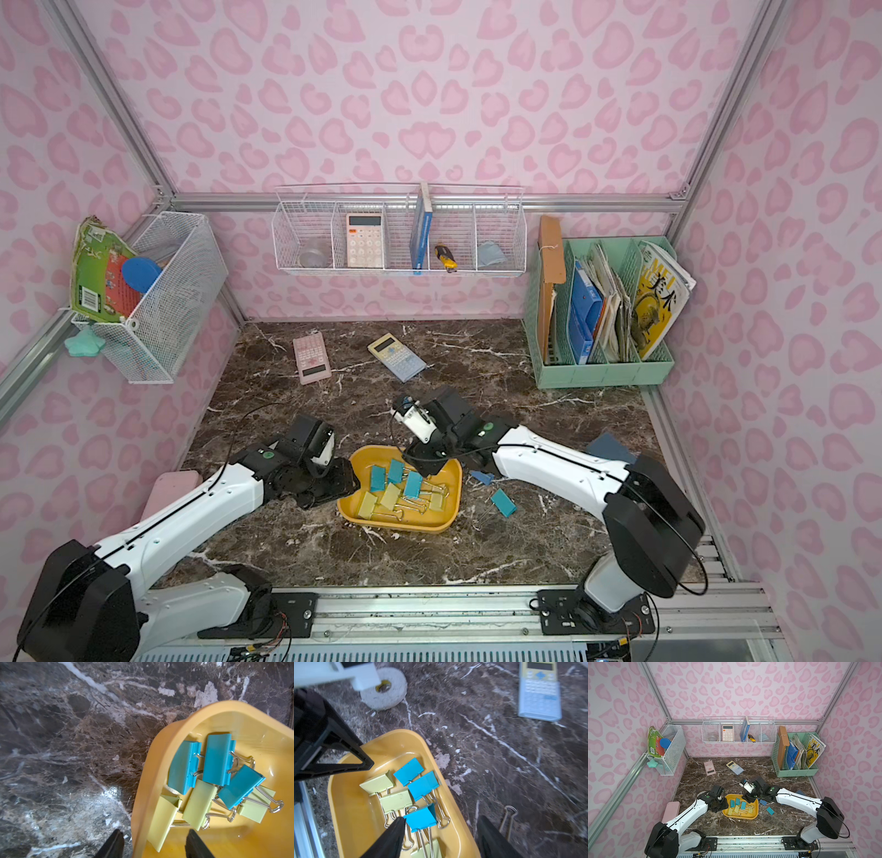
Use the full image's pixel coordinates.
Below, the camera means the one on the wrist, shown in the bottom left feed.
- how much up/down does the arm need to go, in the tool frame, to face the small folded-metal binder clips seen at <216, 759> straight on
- Go 1.2 inches up.
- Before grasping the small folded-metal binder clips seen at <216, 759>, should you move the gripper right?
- yes
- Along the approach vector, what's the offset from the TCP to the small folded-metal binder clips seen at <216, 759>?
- Roughly 2.4 inches ahead of the tips.
